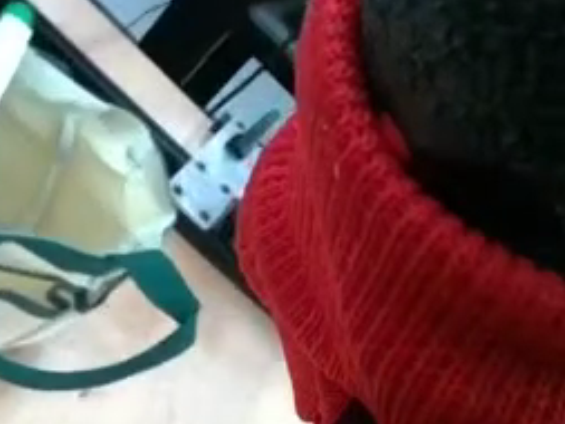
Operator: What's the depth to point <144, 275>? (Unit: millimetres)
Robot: 349 millimetres
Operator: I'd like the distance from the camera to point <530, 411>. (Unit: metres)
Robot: 0.068 metres
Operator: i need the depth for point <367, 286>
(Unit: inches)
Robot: 2.8 inches
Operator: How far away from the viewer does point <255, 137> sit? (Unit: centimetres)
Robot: 75.0 centimetres
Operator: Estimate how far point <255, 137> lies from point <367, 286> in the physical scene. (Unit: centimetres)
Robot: 68.4 centimetres
